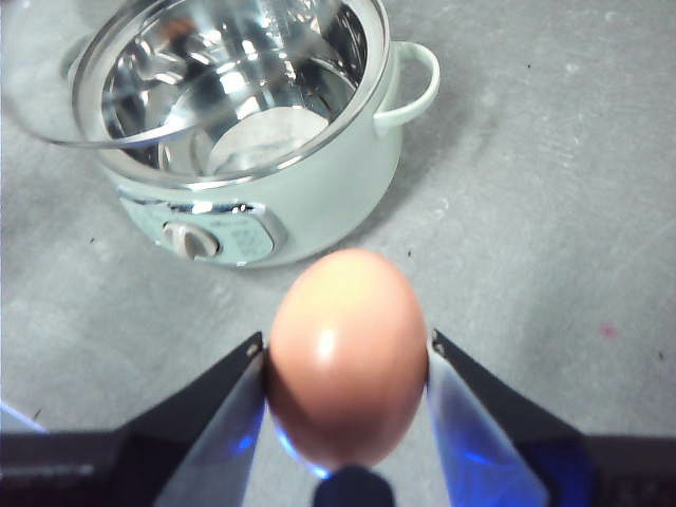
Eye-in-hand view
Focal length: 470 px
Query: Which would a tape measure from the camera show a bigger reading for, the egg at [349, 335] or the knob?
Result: The knob
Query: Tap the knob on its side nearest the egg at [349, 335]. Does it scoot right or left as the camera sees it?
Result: Left
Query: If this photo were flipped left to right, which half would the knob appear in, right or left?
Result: Right
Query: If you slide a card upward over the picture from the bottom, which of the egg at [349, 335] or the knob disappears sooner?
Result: The egg
